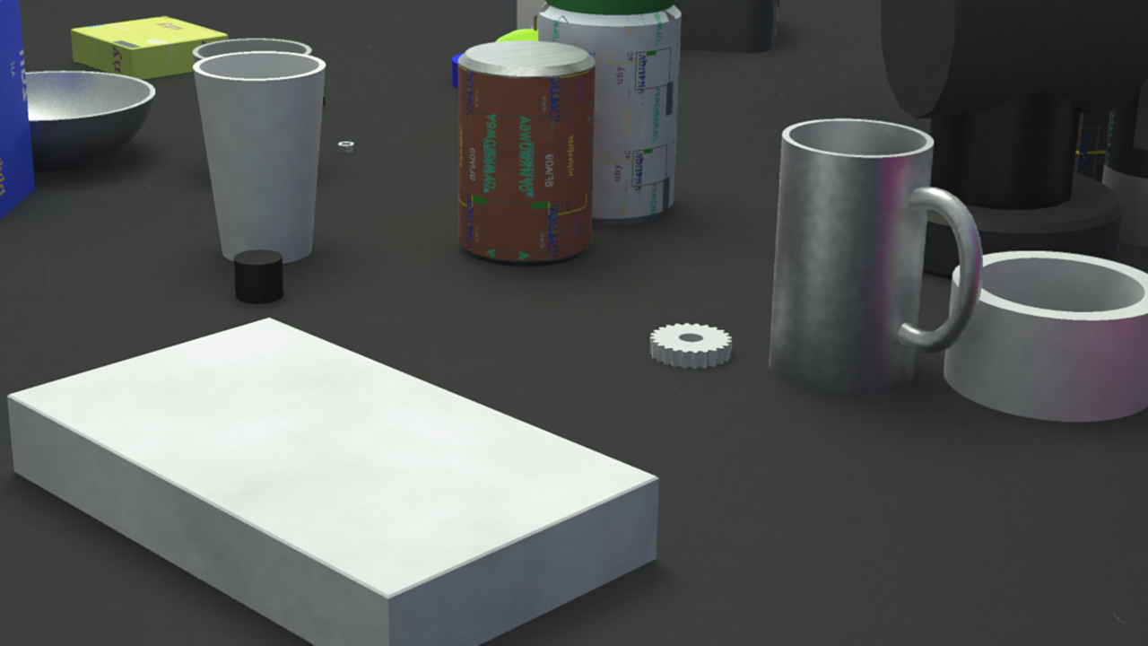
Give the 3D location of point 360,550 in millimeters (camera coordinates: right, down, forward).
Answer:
(-72, 76, 630)

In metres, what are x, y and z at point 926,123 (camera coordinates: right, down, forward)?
(0.251, -0.142, 1.334)

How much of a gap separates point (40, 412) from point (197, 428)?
0.065 meters

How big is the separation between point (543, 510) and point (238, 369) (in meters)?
0.182

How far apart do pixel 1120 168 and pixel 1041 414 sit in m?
0.289

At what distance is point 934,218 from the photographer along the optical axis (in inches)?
39.59

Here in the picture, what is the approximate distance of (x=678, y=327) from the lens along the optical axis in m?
0.911

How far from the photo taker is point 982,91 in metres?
0.984

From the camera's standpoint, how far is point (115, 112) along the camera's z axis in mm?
1152

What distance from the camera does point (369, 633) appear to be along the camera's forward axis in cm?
61.3

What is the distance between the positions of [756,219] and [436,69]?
438 mm

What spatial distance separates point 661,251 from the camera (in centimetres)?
104.9

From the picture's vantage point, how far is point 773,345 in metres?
0.876

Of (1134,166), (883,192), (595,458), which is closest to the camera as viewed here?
(595,458)

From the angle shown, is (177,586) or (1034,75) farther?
(1034,75)

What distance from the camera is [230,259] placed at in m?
1.020

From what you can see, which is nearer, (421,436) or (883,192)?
(421,436)

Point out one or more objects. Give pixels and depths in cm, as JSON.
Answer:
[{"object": "cap", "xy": [258, 276], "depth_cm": 95.1}]
